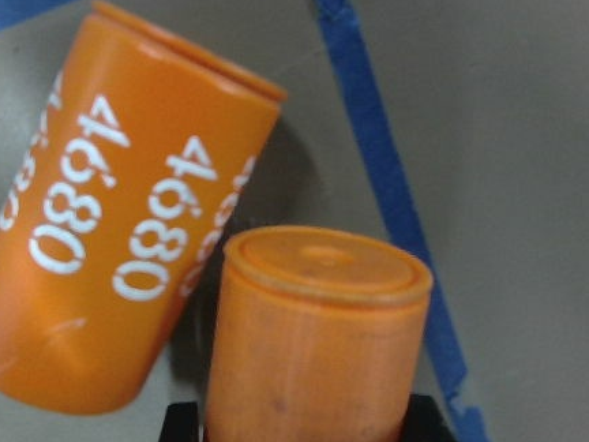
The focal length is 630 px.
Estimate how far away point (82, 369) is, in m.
0.132
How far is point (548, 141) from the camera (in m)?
0.180
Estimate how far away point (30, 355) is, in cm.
13.0
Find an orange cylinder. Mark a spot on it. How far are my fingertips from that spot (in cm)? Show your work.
Where the fingertips would meet: pixel (296, 435), depth ≈ 16.0 cm
Orange cylinder: pixel (321, 318), depth ≈ 12.4 cm
Forward = object depth − fingertip depth = 12.4 − 16.0 = -3.6 cm
Right of the fingertips ≈ 0.2 cm
Down from the fingertips ≈ -3.6 cm
Straight-line distance = √(forward² + right² + down²) = √((-3.6)² + 0.2² + (-3.6)²) = 5.1 cm
